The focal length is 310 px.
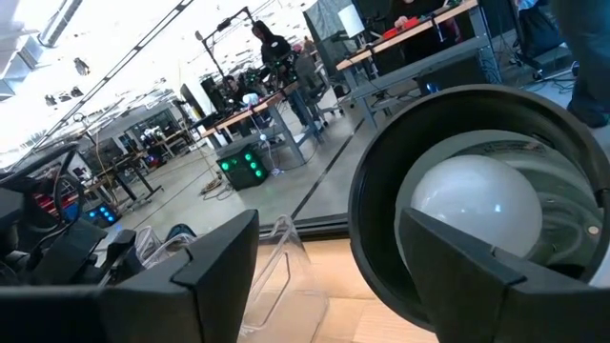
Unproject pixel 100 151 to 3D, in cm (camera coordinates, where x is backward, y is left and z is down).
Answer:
(-500.3, 331.2, -29.9)

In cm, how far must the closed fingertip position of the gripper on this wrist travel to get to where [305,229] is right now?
39.4

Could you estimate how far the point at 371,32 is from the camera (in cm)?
297.2

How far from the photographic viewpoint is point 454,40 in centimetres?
256.1

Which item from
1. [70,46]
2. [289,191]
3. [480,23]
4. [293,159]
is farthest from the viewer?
[70,46]

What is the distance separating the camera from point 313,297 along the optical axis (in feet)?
1.033

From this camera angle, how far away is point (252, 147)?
3.668 m

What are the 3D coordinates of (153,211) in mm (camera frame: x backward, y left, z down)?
(-4922, 2394, 681)

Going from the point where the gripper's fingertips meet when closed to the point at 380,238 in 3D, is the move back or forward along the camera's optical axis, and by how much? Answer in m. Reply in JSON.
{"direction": "forward", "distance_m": 0.067}

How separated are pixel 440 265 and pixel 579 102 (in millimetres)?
2406

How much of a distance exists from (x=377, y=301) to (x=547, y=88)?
2779 millimetres

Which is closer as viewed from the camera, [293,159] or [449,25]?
[449,25]

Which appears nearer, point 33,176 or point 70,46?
point 33,176

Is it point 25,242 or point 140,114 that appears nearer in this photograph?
point 25,242

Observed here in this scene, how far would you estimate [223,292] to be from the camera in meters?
0.072

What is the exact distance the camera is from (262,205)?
3130 mm

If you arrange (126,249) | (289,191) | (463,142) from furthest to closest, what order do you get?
(289,191) → (126,249) → (463,142)

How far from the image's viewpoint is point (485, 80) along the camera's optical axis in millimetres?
2388

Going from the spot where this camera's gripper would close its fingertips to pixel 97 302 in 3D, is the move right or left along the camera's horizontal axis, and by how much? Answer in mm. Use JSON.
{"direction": "left", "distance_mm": 34}

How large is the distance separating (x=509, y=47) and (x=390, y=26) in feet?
3.458

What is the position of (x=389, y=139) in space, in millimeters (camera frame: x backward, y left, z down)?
(-176, -49, -17)

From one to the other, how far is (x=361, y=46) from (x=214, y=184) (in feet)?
9.469

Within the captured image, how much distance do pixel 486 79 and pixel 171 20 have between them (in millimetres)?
4208

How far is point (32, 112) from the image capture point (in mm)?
4571

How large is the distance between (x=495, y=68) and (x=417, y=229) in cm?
289.1

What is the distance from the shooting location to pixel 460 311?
0.072 meters

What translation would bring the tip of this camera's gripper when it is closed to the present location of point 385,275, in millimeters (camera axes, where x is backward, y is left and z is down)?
(-50, -32, 36)
